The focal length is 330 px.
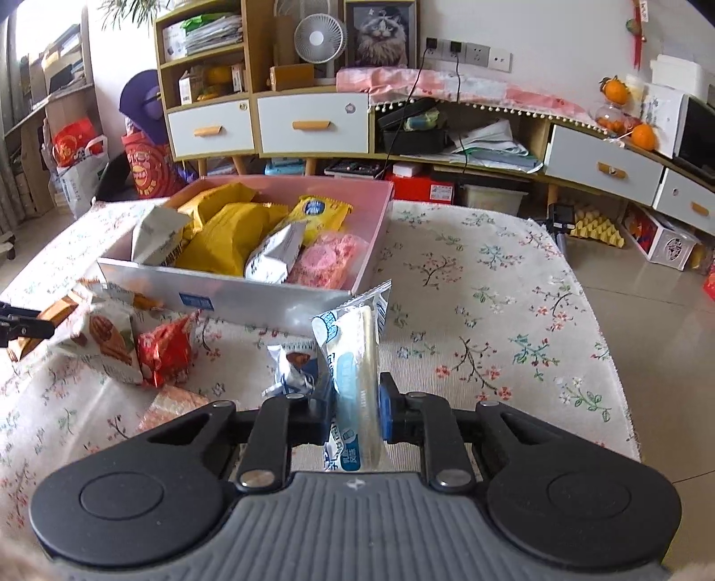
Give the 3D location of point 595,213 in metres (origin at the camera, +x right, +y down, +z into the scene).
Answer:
(0.967, -0.364, 1.046)

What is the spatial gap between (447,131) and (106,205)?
0.950 metres

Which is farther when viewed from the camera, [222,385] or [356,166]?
[356,166]

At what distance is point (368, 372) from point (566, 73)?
135.7cm

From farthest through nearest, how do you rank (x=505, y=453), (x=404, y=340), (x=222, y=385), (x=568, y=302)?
(x=568, y=302) > (x=404, y=340) > (x=222, y=385) > (x=505, y=453)

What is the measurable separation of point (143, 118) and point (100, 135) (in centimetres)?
56.5

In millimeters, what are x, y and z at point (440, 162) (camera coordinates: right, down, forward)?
(261, -432, 926)

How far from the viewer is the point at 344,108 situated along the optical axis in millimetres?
881

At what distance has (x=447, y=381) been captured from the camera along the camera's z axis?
8.14 inches

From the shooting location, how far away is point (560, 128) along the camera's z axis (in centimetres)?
74.4

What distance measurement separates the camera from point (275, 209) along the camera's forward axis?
1.052 ft

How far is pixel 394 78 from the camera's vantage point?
0.826 metres

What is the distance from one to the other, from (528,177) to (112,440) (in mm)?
1121

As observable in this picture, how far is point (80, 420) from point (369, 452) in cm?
21.6

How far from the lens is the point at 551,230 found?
872 mm

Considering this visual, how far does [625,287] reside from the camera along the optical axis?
0.796 meters

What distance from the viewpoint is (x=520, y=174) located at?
88.8 centimetres

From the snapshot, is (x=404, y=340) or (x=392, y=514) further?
(x=404, y=340)

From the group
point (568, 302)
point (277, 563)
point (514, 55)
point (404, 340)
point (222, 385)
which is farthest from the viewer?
point (514, 55)

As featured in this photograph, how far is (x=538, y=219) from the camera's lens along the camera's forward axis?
41.19 inches

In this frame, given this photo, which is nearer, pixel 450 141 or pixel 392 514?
pixel 392 514

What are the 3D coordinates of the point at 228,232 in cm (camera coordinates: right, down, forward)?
(-10.8, -6.1, 26.6)

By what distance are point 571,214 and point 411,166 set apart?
1.736ft
